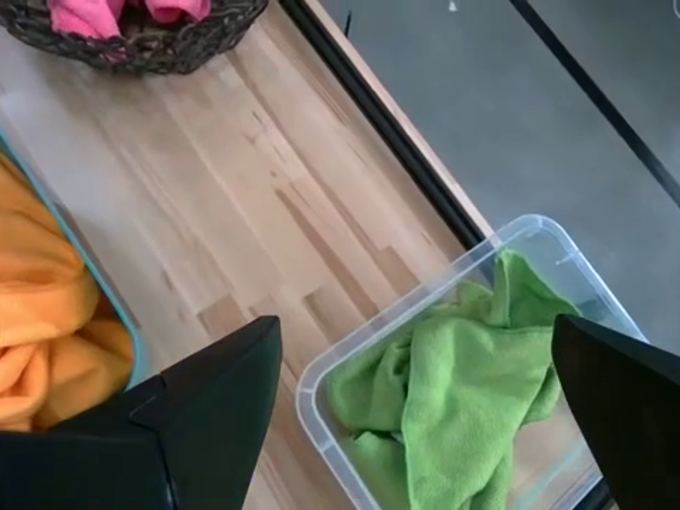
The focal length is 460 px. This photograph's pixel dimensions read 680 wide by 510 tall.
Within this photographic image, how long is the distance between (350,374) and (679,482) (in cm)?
35.8

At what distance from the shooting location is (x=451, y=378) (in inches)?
15.15

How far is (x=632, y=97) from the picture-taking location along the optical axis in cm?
176.8

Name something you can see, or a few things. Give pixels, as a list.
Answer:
- clear bin (541,234)

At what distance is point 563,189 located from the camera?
1599mm

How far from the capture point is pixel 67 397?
366 mm

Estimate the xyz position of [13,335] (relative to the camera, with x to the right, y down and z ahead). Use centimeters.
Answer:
(-22.6, 5.6, 33.7)

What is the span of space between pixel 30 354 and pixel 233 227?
204 mm

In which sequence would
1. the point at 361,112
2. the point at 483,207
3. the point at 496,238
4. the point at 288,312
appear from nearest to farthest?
the point at 496,238
the point at 288,312
the point at 361,112
the point at 483,207

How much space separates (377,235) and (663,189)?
1683mm

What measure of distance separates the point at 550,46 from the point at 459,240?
1673mm

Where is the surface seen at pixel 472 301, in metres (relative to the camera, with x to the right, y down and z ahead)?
(0.125, 0.043, 0.421)

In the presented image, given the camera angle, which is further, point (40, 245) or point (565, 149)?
point (565, 149)

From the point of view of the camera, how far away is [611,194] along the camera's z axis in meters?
1.619

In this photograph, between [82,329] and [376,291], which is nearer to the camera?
[82,329]

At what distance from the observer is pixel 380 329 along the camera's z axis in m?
0.328

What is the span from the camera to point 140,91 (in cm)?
51.6

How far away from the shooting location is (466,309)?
1.374 feet
